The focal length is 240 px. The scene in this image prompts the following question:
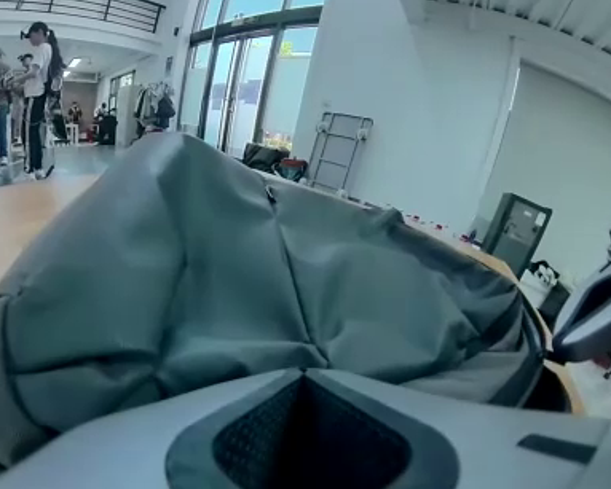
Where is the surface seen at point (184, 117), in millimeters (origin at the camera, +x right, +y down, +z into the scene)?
(-2365, -2529, 4121)

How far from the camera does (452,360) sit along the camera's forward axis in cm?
14.8

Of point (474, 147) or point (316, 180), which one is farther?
point (316, 180)

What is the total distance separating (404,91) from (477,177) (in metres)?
1.19

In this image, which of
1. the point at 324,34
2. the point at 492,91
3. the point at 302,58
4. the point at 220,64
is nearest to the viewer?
the point at 492,91

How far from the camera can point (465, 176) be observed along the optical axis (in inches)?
85.68

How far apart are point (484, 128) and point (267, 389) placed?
113.45 inches

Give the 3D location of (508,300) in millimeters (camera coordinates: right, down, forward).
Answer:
(195, 53, 189)

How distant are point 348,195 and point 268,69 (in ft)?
7.82

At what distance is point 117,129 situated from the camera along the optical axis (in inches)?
159.21

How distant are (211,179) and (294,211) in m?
0.09

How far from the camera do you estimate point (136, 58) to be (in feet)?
12.45

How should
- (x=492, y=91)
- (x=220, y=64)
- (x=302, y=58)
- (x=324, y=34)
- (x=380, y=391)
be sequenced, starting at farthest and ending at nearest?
(x=220, y=64)
(x=302, y=58)
(x=324, y=34)
(x=492, y=91)
(x=380, y=391)

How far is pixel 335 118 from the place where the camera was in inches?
105.43

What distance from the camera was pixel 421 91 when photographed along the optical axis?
85.14 inches

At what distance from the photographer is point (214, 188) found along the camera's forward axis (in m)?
0.19

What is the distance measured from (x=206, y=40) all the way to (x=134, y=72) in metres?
2.19

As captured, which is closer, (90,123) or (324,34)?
(324,34)

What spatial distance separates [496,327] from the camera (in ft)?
0.58

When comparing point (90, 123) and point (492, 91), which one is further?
point (90, 123)

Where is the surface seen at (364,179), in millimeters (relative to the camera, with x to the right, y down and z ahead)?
(681, -758, 2696)

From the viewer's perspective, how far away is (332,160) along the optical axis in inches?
110.18

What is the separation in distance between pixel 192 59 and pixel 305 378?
5.60 metres
